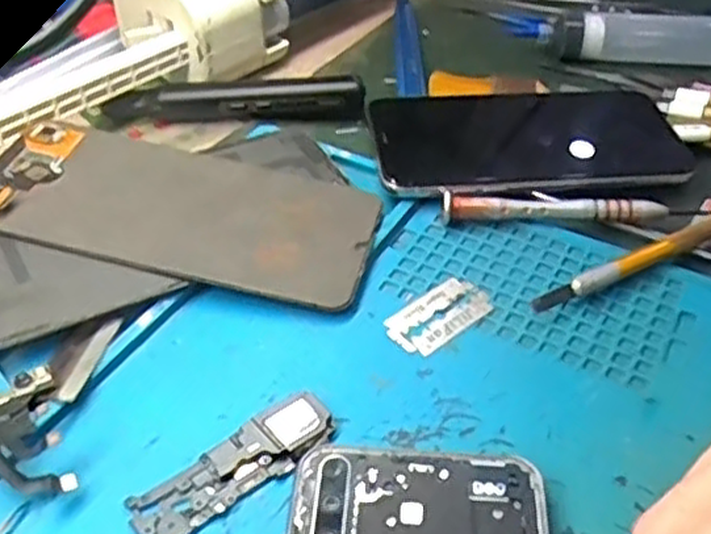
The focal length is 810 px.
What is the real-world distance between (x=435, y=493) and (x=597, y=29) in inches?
11.76

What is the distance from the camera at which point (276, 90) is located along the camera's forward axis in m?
0.383

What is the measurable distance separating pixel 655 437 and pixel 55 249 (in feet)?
0.709

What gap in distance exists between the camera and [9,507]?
0.232 meters

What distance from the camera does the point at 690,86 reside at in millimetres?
412

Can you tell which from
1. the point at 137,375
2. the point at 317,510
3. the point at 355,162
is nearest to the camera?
the point at 317,510

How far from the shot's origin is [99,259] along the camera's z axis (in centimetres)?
29.6

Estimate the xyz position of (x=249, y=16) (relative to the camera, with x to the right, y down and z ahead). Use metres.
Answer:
(-0.052, -0.122, 0.400)

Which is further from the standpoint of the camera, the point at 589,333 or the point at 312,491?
the point at 589,333

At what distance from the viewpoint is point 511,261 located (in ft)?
1.046

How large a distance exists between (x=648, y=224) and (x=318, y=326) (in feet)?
0.477

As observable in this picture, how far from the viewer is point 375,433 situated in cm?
25.5

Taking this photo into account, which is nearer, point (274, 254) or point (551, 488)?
point (551, 488)

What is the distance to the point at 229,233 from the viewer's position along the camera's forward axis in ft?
1.014

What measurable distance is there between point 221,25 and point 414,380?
0.209 meters

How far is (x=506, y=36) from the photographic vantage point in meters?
0.452

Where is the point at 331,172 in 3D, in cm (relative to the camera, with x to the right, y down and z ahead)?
(-1.0, -4.0, 34.6)

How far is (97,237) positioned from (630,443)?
0.199 metres

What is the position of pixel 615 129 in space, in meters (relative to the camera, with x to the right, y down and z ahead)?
(0.124, -0.066, 0.383)

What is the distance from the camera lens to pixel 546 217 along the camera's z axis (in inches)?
12.99

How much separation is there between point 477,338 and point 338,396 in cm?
5.6

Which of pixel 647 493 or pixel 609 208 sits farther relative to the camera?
pixel 609 208

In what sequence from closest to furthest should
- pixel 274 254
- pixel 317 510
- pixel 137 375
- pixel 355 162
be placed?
pixel 317 510 → pixel 137 375 → pixel 274 254 → pixel 355 162
